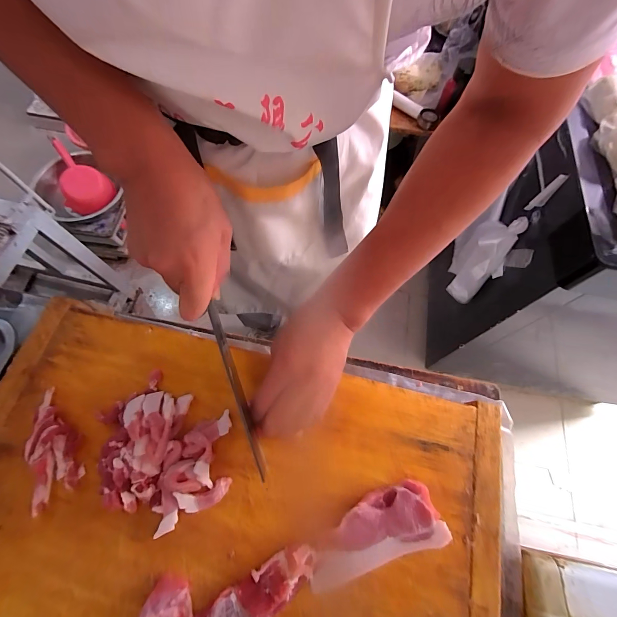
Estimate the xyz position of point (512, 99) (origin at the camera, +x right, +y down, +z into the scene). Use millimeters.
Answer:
(161, -165, 251)

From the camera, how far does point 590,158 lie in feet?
1.92

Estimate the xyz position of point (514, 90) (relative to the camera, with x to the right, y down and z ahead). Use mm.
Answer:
(161, -171, 249)

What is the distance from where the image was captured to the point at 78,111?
9.57 inches

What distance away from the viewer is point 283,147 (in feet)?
0.94

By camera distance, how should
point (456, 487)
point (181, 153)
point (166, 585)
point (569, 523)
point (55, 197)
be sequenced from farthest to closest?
1. point (55, 197)
2. point (569, 523)
3. point (456, 487)
4. point (166, 585)
5. point (181, 153)

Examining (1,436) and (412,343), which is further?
(412,343)

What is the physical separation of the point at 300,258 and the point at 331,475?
31.6cm

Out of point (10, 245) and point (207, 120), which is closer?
point (207, 120)

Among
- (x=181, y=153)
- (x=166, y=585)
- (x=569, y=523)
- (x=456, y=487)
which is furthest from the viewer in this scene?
(x=569, y=523)

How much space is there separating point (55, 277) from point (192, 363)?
60.49 inches

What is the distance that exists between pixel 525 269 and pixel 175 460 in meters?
0.74

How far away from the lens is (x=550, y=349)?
1346 millimetres

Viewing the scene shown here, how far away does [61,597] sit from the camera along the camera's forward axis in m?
0.31

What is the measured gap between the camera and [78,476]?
0.34 m

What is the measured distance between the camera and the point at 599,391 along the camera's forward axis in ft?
4.34

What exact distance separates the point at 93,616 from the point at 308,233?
484 mm

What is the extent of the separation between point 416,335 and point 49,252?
155.2 centimetres

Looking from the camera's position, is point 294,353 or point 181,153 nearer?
point 181,153

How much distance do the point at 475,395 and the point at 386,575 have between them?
0.772ft

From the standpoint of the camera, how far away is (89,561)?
0.32m

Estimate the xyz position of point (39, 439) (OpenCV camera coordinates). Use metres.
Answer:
(-0.288, 0.140, 0.341)

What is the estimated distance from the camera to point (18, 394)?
37.3 cm
